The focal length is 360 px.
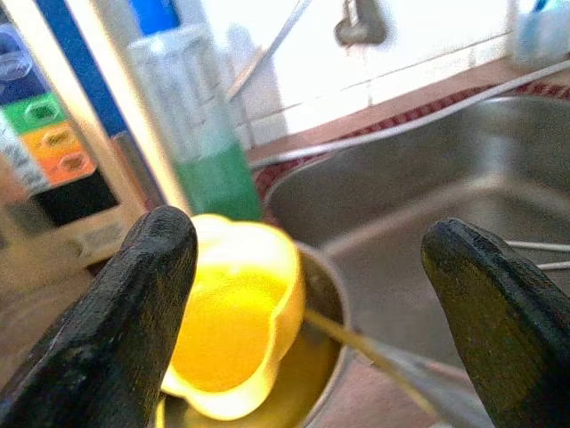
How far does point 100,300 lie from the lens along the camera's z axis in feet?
0.205

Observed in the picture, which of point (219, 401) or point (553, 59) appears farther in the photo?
point (553, 59)

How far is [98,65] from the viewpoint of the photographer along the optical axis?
0.243m

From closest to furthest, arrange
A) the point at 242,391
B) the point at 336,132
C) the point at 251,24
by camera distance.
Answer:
the point at 242,391 < the point at 251,24 < the point at 336,132

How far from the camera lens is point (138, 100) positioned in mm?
263

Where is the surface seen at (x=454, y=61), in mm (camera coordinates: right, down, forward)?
(267, -240, 568)

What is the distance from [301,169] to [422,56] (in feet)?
0.925

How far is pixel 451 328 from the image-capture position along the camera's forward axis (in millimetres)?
90

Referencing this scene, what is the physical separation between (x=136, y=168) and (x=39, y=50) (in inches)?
3.76

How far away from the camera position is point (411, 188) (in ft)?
1.695

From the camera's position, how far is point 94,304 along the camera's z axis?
0.062m

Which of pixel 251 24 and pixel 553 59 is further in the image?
pixel 553 59

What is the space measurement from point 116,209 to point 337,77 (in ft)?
1.159

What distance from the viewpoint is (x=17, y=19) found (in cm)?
21.8

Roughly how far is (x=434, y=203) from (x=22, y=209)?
493mm

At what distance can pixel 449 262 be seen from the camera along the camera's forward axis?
89mm

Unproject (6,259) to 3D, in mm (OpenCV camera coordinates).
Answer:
(-190, 31, 242)
